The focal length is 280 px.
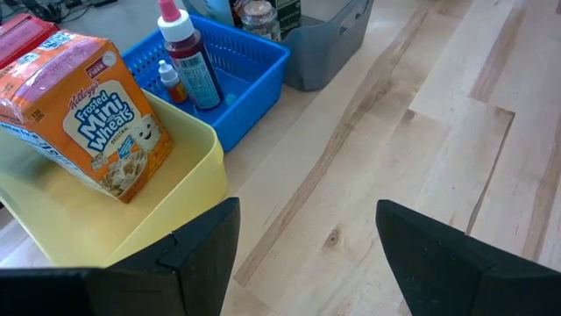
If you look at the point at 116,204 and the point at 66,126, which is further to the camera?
the point at 116,204

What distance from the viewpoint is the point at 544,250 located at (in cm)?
20.1

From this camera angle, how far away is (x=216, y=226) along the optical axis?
0.265 feet

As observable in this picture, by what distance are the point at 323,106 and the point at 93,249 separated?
0.810ft

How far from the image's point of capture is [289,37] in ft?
0.843

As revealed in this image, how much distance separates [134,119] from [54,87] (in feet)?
0.210

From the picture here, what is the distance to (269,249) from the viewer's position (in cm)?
22.2

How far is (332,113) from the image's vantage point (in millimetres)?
290

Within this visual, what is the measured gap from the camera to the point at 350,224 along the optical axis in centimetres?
22.7

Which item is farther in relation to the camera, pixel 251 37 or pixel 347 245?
pixel 251 37

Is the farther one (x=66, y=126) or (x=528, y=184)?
(x=528, y=184)

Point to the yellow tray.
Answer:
[131,230]

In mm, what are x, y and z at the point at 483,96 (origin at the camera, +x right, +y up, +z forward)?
(201, 64, 282)

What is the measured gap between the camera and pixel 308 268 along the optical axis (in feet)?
0.695

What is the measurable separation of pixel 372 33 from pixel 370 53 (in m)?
0.039

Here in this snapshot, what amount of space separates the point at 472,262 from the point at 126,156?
243 millimetres

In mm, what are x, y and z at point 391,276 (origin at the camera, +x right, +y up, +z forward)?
(78, -83, 203)

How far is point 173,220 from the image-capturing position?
198 mm
